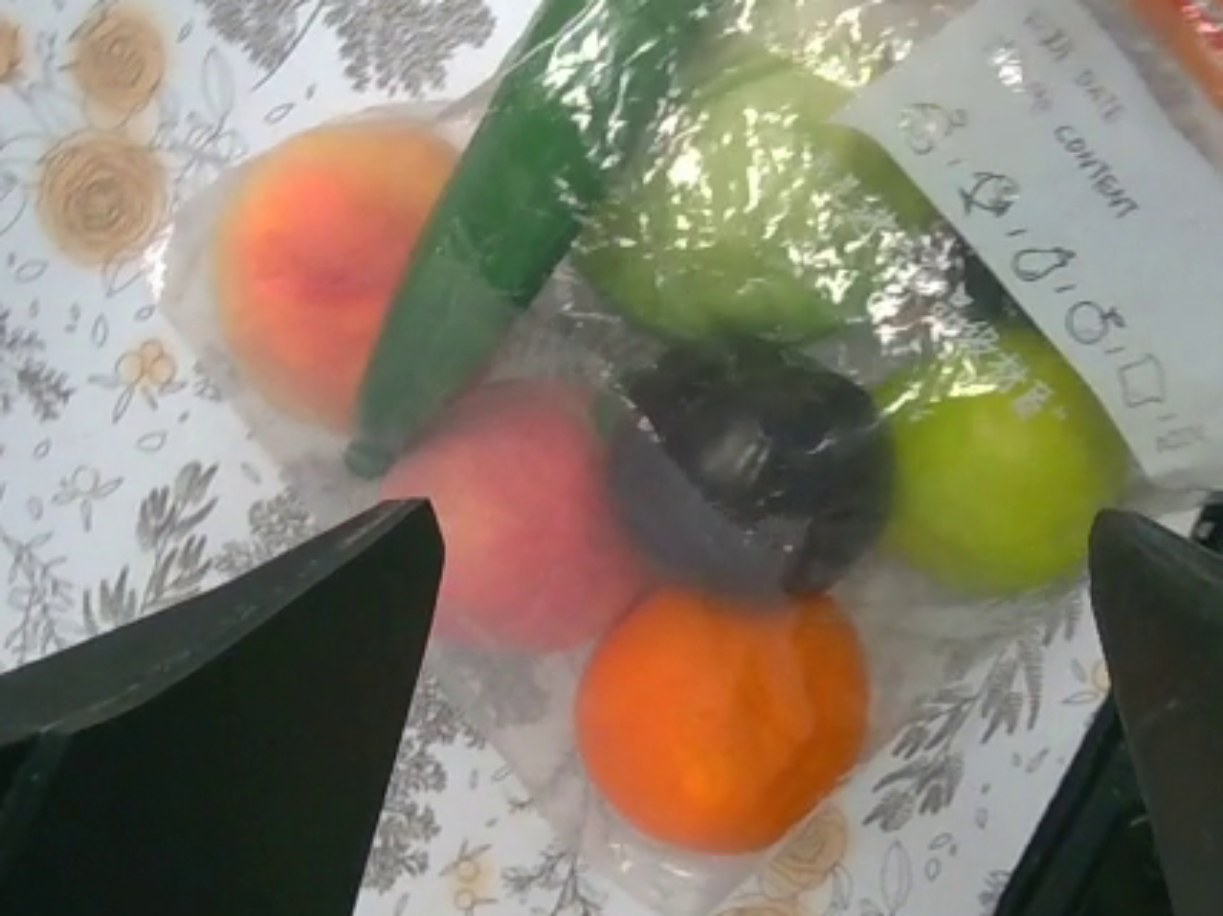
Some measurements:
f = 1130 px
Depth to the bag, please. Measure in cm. About 22.9 centimeters from the camera.
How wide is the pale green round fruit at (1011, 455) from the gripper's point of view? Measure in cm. It measures about 5.2 centimeters.
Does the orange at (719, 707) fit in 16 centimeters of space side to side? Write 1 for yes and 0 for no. 1
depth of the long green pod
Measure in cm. About 22.5 centimeters.
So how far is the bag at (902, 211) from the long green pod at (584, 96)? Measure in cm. ~6.8 centimeters
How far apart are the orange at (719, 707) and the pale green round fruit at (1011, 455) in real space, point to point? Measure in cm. Straight line: 8.9 centimeters.
